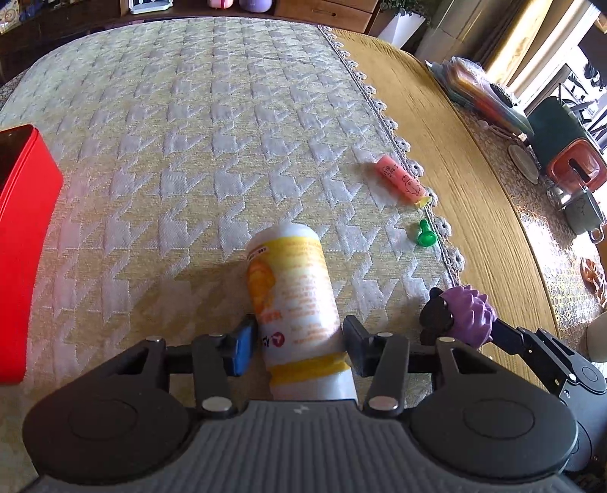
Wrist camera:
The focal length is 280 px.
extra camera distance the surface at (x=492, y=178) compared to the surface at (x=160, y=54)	5 cm
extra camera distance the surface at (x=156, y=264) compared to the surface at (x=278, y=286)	4 cm
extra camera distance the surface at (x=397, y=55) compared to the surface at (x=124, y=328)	26 cm
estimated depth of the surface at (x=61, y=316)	14 cm
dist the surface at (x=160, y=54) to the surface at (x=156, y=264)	30 cm
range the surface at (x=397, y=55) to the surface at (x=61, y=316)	60 cm
